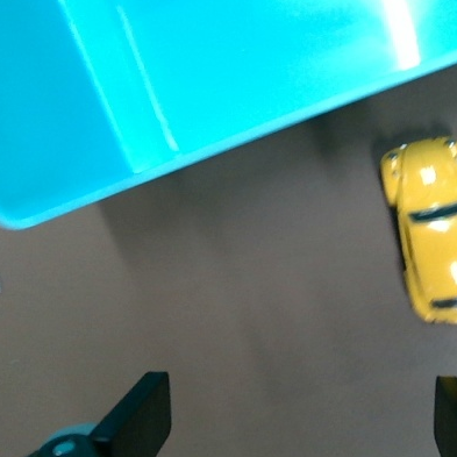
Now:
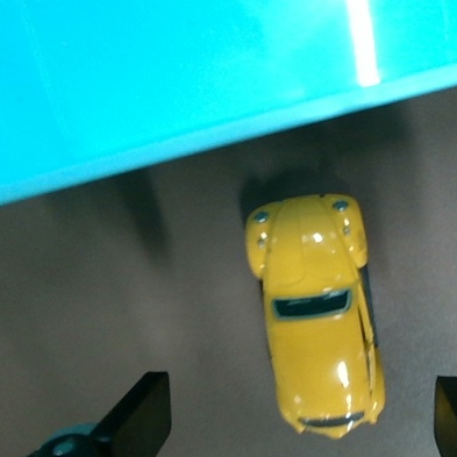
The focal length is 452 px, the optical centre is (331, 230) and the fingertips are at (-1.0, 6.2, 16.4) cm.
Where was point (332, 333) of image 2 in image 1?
[453, 231]
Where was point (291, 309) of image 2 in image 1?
[422, 218]
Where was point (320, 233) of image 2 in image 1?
[437, 163]
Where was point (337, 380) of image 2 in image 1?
out of view
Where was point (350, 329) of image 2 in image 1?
out of view
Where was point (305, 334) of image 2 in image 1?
[433, 232]
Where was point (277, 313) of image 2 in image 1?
[412, 220]
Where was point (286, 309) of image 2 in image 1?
[418, 218]
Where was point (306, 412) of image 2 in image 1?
[435, 294]
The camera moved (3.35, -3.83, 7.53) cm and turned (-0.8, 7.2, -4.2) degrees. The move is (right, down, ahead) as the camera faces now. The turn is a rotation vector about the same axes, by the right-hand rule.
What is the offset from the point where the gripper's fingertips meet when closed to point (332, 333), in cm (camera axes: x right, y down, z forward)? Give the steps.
Match in image 1: (453, 231)
Lens distortion: small
Without the rotation = (453, 231) rotated by (0.8, -7.2, 4.2) degrees = (394, 231)
Shift in y = 231 - 333 = -102 px
Pixels from centre = 231 - 230 = 1 px
Depth = (focal length * move down - pixels from centre * move ahead) / shift = (452 * (-3.83) - 1 * 7.53) / (-102) = (-1731.16 - 7.53) / (-102) = -1738.69 / (-102) = 17.0 cm
Right of the camera = (x - centre x) * depth / focal length = (332 - 331) * 17.0 / 452 = 0.0 cm
Down from the camera = (y - centre y) * depth / focal length = (333 - 230) * 17.0 / 452 = 3.9 cm
From the fingertips = (right, down, depth) - fingertips = (0.0, 3.9, 17.0) - (-1.0, 6.2, 16.4) = (1.0, -2.3, 0.6) cm
Would closing now pinch that exact spot? no
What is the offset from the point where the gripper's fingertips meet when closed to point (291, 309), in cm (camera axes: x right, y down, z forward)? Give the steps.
Match in image 1: (422, 218)
Lens distortion: small
Without the rotation = (422, 218) rotated by (0.8, -7.2, 4.2) degrees = (365, 216)
Shift in y = 216 - 309 = -93 px
Pixels from centre = 216 - 230 = -14 px
Depth = (focal length * move down - pixels from centre * move ahead) / shift = (452 * (-3.83) - (-14) * 7.53) / (-93) = (-1731.16 - (-105.42)) / (-93) = -1625.74 / (-93) = 17.5 cm
Right of the camera = (x - centre x) * depth / focal length = (291 - 331) * 17.5 / 452 = -1.5 cm
Down from the camera = (y - centre y) * depth / focal length = (309 - 230) * 17.5 / 452 = 3.1 cm
From the fingertips = (right, down, depth) - fingertips = (-1.5, 3.1, 17.5) - (-1.0, 6.2, 16.4) = (-0.5, -3.1, 1.1) cm
Would closing now pinch that exact spot? no
